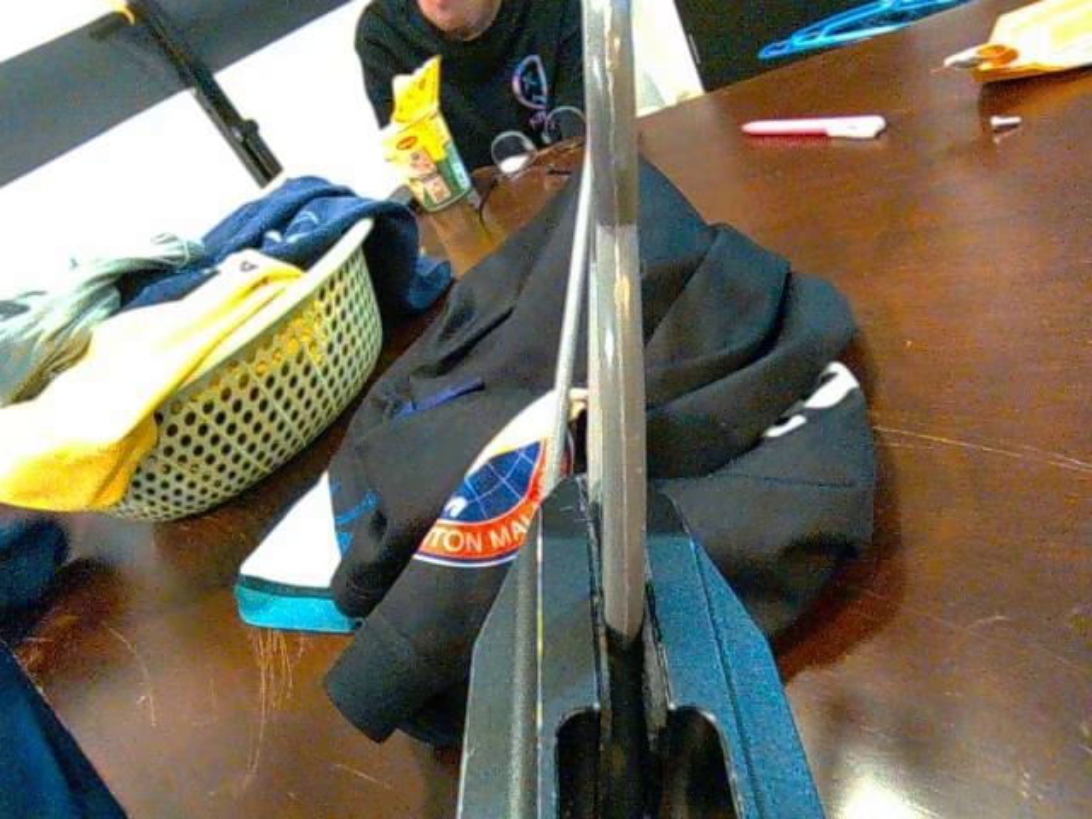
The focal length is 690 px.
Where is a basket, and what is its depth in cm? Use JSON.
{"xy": [263, 396], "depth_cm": 38.4}
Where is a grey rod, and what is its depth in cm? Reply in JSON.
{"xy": [611, 379], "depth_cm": 7.0}
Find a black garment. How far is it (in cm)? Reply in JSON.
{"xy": [396, 38], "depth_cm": 100.8}
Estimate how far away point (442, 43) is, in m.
1.008
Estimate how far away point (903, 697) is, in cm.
16.3
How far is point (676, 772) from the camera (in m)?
0.068
